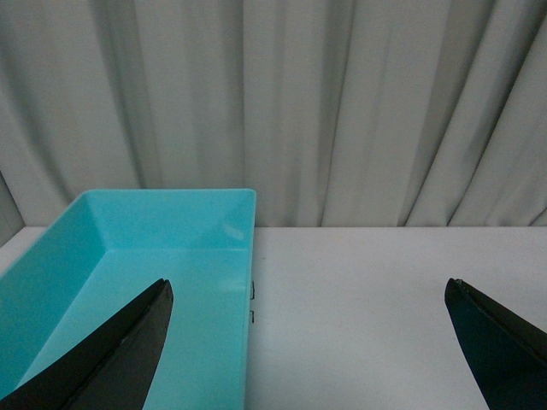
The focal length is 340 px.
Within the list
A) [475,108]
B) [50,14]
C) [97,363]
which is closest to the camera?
[97,363]

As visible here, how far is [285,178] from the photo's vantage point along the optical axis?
1.711 feet

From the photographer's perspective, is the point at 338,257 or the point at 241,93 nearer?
the point at 241,93

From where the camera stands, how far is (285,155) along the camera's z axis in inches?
19.56

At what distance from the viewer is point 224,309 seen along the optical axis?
421 millimetres

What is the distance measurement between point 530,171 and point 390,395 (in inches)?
16.39

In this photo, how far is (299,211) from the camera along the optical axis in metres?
0.560

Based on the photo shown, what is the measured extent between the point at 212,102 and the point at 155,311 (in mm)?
405

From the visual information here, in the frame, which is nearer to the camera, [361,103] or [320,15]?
[320,15]

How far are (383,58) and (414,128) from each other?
0.112 metres

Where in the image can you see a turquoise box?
(170,222)

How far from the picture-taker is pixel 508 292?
0.464 metres

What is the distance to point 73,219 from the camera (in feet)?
1.438

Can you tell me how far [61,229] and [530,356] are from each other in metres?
0.464

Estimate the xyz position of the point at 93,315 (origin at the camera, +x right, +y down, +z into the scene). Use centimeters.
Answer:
(-21.7, 12.8, 40.9)

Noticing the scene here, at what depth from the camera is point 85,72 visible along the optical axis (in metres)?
0.414

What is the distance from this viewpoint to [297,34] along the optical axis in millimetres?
405

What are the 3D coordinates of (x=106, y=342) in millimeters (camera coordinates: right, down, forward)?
(-35, 28, 72)
